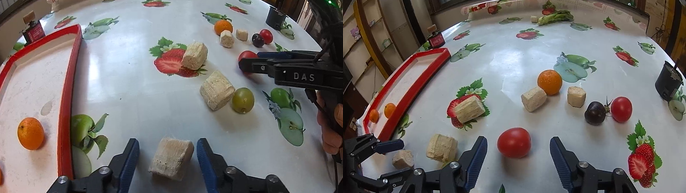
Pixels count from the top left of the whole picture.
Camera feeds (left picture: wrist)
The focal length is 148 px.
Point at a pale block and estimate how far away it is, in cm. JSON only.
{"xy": [171, 159], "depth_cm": 9.7}
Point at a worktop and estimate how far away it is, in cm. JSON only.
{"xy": [131, 80], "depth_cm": 17.2}
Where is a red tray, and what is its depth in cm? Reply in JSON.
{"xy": [67, 80], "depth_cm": 13.7}
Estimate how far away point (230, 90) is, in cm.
12.9
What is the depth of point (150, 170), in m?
0.10
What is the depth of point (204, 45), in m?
0.18
